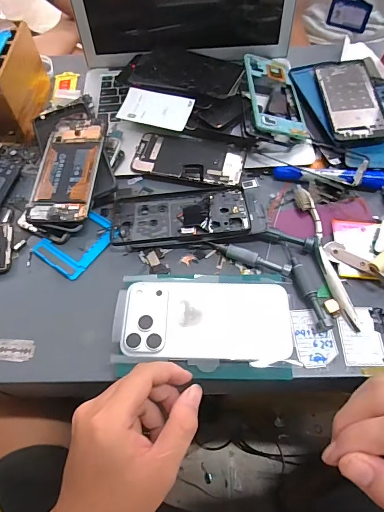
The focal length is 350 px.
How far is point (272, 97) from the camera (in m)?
0.498
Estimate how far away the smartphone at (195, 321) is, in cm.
34.3
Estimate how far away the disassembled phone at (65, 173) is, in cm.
43.8
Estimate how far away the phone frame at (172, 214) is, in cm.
42.8
